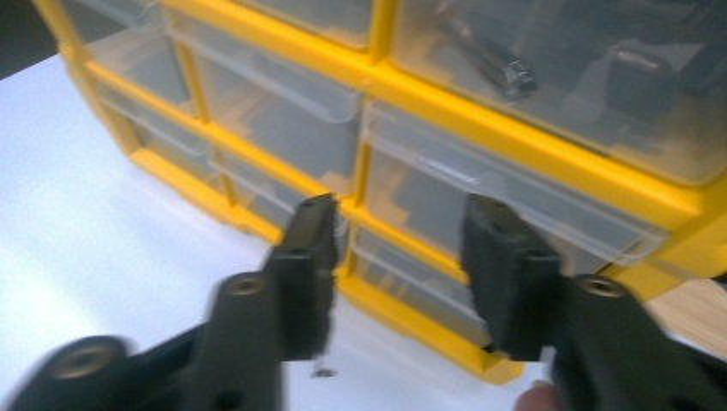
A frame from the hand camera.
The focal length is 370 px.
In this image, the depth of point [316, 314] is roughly 3.2 inches.
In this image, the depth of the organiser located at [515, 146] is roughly 5.2 inches.
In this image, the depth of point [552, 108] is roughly 4.9 inches.
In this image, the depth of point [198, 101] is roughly 9.3 inches.
